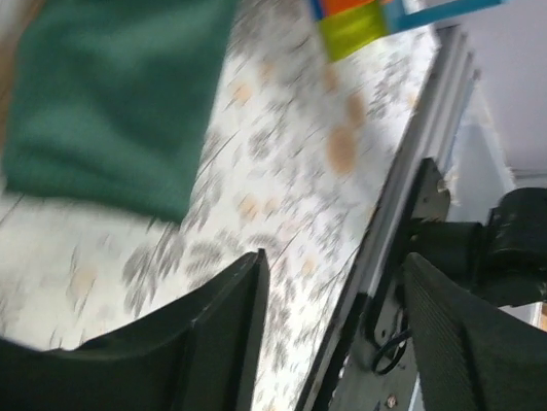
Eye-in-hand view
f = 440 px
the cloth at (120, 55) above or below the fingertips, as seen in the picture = above
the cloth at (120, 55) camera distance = 17.6 centimetres
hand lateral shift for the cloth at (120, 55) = 8.6 centimetres left
